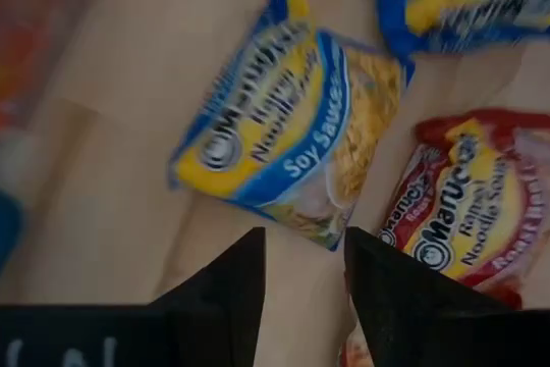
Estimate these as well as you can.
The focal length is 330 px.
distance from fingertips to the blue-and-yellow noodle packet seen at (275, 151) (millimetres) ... 71
